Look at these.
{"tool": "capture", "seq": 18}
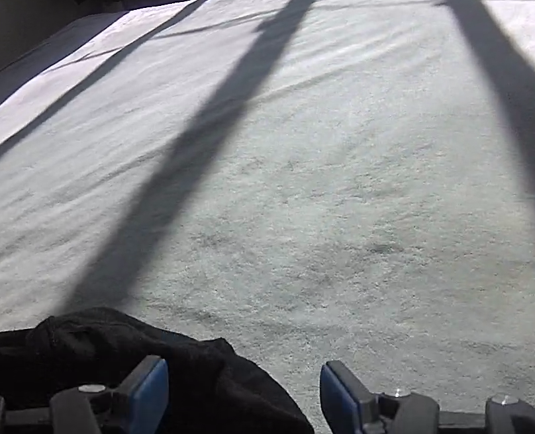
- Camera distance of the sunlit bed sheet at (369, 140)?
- approximately 37.9 cm
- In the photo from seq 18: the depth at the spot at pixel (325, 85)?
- approximately 49.7 cm
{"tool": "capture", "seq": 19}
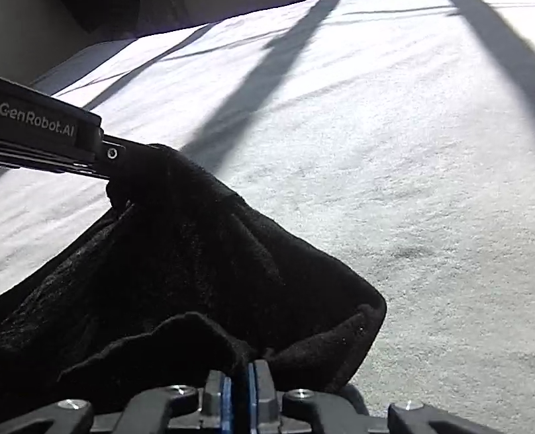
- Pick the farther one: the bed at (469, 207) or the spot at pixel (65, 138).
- the bed at (469, 207)
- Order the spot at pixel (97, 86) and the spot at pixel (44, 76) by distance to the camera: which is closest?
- the spot at pixel (97, 86)
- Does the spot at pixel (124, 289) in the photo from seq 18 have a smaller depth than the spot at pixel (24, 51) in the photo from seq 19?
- yes
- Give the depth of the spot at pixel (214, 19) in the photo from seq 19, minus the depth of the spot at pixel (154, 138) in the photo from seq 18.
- 188.7 cm
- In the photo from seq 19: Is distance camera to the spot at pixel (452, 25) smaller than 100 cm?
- yes
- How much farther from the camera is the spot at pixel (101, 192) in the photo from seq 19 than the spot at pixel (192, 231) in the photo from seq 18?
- 8.7 cm
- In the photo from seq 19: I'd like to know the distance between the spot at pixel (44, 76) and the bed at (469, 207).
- approximately 143.8 cm
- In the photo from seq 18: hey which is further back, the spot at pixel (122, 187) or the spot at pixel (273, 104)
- the spot at pixel (273, 104)
